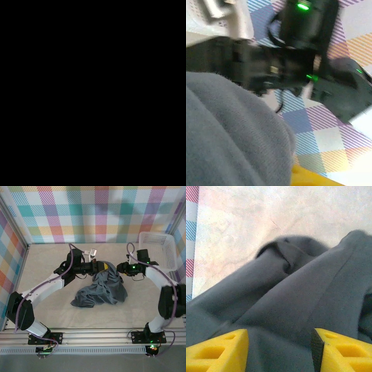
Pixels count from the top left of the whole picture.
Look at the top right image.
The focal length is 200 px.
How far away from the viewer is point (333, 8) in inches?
8.20

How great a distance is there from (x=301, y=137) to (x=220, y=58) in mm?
600

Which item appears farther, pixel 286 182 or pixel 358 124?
pixel 358 124

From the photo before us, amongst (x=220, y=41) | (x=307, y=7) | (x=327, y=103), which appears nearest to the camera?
(x=220, y=41)

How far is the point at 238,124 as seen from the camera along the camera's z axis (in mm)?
67

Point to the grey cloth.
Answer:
(186,141)

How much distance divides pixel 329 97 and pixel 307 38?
0.232 ft

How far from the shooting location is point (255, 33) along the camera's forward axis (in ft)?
2.136

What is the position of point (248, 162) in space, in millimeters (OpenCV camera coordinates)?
(-10, 22, 62)

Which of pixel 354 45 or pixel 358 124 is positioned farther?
pixel 354 45

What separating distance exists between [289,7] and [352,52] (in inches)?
17.13

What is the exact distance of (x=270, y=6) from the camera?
24.08 inches

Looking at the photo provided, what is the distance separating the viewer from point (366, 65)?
1.950 ft

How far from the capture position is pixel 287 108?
70.5 cm

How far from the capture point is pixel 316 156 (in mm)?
736

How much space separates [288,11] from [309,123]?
53.3 cm

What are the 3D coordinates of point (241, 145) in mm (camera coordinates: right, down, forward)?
(-12, 17, 64)

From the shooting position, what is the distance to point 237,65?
7.10 inches
